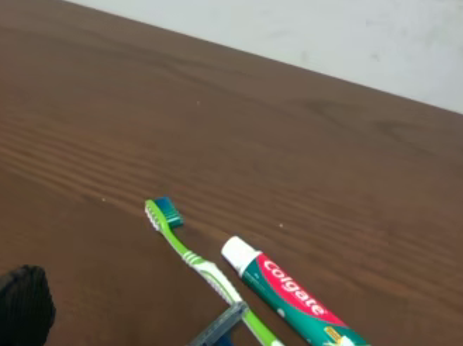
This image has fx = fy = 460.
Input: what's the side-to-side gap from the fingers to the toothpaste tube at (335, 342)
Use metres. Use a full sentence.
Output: The side offset from the fingertips to the toothpaste tube works out to 0.045 m right.
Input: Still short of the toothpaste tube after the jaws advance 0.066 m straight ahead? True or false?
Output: True
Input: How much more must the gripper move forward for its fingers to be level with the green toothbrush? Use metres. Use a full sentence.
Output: Along the gripper's pointing direction, the green toothbrush lies ahead of the fingertips by 0.198 m.
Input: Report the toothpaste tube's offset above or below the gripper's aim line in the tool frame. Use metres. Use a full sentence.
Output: The vertical component of the toothpaste tube's offset from the gripper axis, in the wrist image, is 0.155 m down.
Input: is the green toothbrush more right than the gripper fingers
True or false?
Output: False
